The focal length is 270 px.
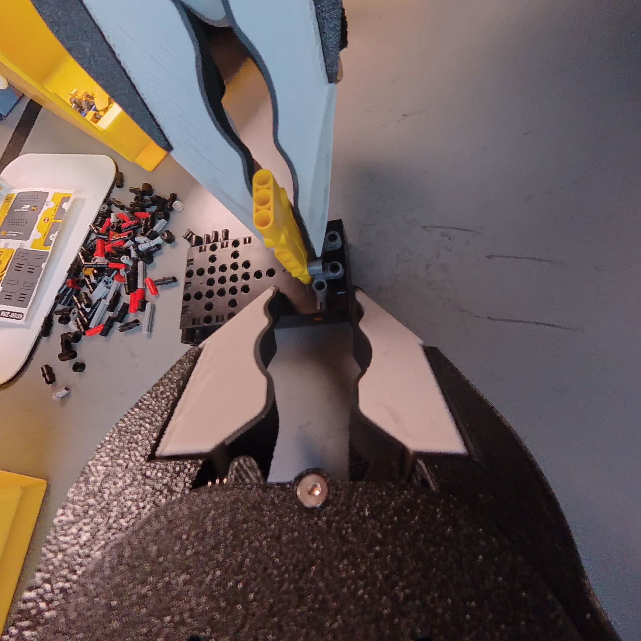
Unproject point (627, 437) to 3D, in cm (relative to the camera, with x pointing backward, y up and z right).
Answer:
(-12.0, -5.2, 13.7)

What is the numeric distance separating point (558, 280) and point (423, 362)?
0.373 ft

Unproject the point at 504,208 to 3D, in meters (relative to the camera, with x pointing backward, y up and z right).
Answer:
(-0.161, 0.067, 0.110)

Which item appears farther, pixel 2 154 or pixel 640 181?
pixel 2 154

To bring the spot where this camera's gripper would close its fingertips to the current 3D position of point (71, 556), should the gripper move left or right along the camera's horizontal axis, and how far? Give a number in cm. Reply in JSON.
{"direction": "left", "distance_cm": 4.3}

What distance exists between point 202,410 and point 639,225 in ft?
0.73

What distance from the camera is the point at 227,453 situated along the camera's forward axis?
0.06m

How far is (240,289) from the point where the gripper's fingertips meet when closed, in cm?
4.9

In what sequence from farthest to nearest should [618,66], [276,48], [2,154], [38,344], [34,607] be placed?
1. [2,154]
2. [38,344]
3. [618,66]
4. [276,48]
5. [34,607]

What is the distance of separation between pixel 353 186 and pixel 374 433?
0.17 m

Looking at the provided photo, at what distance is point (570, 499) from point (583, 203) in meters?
0.15

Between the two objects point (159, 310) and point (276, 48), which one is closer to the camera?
point (276, 48)

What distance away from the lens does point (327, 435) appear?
0.494ft

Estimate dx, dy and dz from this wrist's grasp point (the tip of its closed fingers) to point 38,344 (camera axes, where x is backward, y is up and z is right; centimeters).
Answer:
(-6.8, -3.4, -23.1)

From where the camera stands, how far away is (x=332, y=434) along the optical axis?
0.15 m

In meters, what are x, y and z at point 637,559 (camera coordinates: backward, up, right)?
(-0.109, -0.097, 0.129)

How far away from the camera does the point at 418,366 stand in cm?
8.8

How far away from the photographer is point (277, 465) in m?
0.15

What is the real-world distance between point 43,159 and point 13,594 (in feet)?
1.24

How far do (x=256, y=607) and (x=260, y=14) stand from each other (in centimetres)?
14.1

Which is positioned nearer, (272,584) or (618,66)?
(272,584)

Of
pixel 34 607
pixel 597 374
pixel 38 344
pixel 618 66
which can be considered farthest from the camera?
pixel 38 344

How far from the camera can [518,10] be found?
19.6 centimetres

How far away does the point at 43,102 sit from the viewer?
248mm

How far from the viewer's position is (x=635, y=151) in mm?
152

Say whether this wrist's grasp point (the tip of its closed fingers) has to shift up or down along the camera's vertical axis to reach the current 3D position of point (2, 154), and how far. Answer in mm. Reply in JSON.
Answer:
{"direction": "up", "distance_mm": 181}

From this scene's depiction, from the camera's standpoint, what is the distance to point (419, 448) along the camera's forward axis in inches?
2.51
